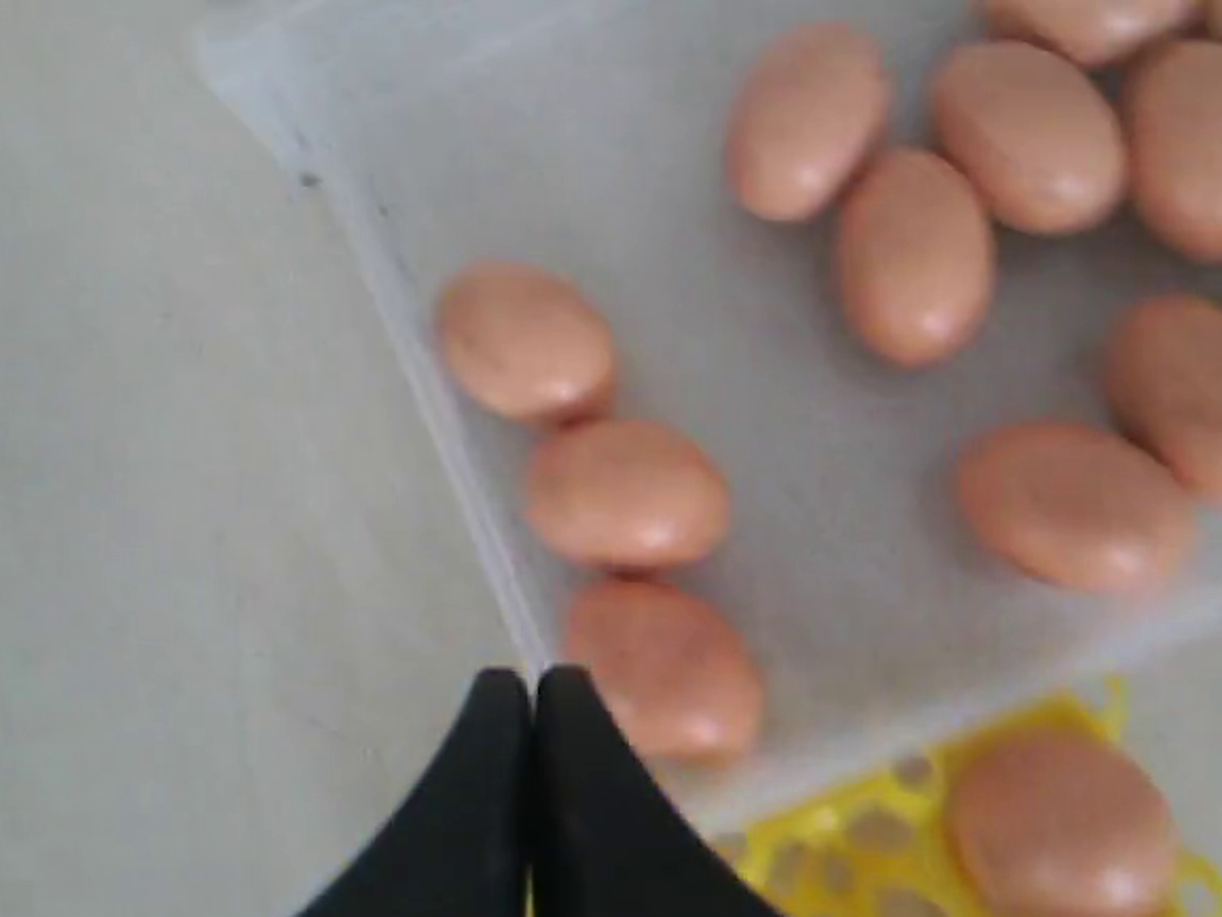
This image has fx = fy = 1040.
With the gripper opened to 7cm, will the brown egg at (1026, 126) fit between the fingers?
yep
Along whichever side is longest, how long is the brown egg at (1026, 126)? Use a full sentence.
The longest visible dimension of the brown egg at (1026, 126) is 6.2cm.
